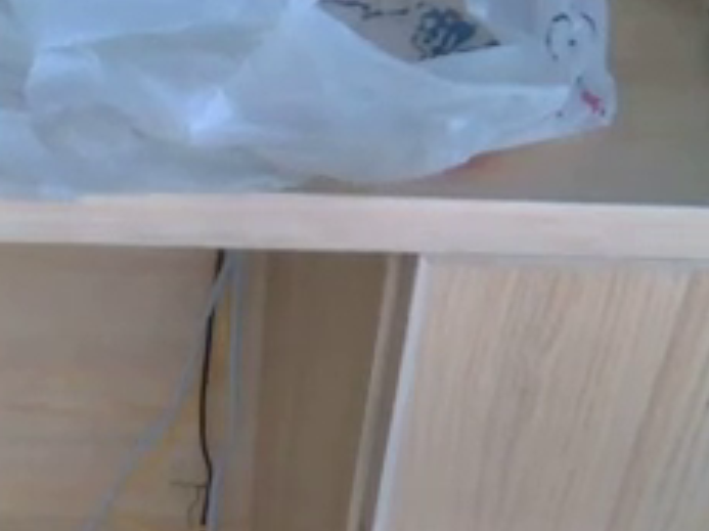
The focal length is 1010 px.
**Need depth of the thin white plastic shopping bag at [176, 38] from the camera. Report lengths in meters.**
0.209

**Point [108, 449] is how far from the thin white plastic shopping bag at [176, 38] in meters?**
0.751

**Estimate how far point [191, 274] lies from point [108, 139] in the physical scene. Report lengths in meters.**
0.599

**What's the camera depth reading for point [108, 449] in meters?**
0.900

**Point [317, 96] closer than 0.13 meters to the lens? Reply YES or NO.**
NO

